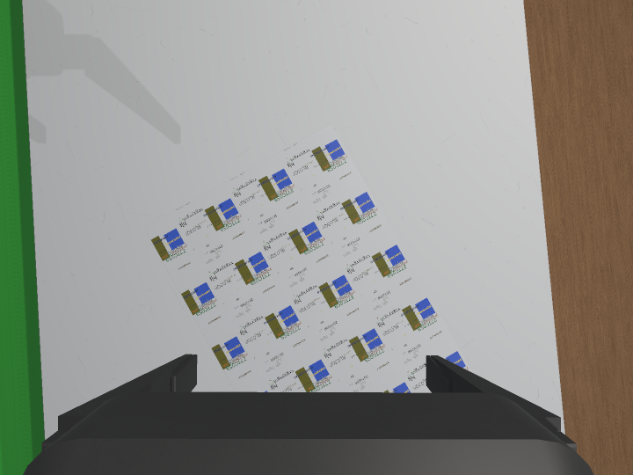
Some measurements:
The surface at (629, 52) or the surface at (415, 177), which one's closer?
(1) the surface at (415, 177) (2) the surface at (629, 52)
1
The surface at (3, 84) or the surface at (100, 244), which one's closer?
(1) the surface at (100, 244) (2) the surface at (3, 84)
1
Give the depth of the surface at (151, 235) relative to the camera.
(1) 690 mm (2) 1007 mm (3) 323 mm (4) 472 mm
3
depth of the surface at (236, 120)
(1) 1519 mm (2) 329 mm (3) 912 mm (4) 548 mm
2
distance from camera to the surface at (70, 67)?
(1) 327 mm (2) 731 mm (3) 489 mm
1
